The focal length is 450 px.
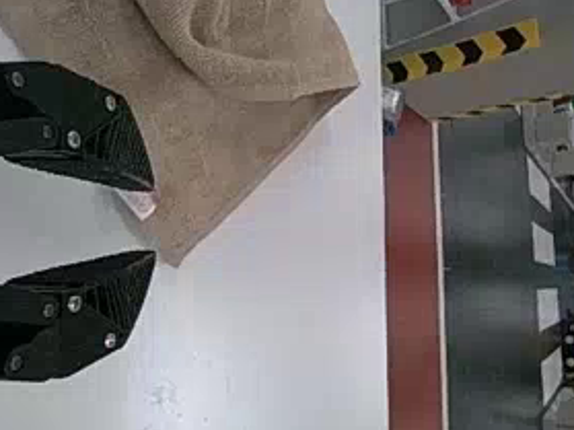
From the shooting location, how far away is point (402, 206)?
2.559 m

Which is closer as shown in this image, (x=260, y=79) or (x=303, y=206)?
(x=260, y=79)

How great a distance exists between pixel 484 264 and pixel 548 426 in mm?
3150

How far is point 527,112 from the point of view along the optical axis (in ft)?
20.074

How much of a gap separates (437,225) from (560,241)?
672.4cm

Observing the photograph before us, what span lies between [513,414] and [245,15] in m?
5.045

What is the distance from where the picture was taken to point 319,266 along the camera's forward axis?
16.95 inches

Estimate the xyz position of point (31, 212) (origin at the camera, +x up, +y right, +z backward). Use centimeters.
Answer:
(0.1, -13.0, -23.4)

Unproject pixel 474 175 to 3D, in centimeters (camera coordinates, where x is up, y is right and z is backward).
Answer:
(34.4, 165.0, -385.5)

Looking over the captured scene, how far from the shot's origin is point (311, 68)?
344mm

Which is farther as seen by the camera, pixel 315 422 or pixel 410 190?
pixel 410 190

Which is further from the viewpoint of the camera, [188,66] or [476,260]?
[476,260]

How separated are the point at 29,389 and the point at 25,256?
66 millimetres

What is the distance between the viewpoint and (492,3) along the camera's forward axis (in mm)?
2040

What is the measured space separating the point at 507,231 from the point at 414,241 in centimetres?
262.5

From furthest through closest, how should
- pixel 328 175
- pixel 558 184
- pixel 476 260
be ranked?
pixel 558 184, pixel 476 260, pixel 328 175

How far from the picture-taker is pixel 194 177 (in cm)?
31.0

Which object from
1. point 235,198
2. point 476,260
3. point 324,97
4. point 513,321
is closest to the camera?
point 235,198

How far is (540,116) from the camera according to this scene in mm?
6197

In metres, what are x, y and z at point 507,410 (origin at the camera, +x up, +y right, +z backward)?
(-1.855, 2.089, -4.102)

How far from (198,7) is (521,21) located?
84.85 inches

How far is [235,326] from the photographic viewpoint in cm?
33.6

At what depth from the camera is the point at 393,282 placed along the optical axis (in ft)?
7.843
